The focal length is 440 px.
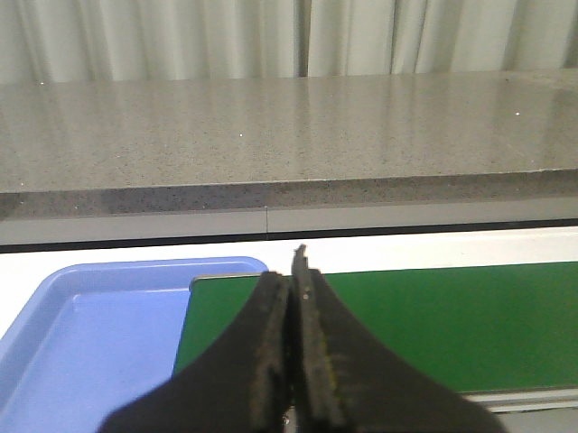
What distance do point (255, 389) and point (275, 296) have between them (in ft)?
0.111

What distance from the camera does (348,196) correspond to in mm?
610

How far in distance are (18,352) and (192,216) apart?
25.6 cm

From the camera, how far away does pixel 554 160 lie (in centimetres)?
62.5

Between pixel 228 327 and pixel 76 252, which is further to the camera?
pixel 76 252

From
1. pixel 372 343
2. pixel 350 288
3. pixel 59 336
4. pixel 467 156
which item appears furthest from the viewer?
pixel 467 156

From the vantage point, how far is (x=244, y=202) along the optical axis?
1.991 feet

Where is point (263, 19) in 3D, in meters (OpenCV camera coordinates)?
(-0.067, -0.447, 1.121)

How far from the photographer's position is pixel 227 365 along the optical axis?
0.072 m

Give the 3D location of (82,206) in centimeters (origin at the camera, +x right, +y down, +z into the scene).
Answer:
(-27.7, 1.3, 59.7)

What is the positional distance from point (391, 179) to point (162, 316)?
33.8cm

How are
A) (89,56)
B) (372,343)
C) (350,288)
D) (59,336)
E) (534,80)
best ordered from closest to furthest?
(372,343) < (350,288) < (59,336) < (534,80) < (89,56)

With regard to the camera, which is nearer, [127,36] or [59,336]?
[59,336]

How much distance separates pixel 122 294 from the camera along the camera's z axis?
534 millimetres

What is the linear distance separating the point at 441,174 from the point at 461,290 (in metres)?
0.214

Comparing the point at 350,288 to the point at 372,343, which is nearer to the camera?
the point at 372,343

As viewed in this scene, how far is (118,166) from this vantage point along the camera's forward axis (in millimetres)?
650

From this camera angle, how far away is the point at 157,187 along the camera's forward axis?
588 millimetres

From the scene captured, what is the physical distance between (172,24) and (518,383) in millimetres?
1039

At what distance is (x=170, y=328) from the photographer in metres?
0.482

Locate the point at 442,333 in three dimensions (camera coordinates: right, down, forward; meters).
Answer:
(0.131, 0.117, 0.380)

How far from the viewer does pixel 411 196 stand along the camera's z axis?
2.011 feet

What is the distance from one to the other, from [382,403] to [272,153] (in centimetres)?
63.1
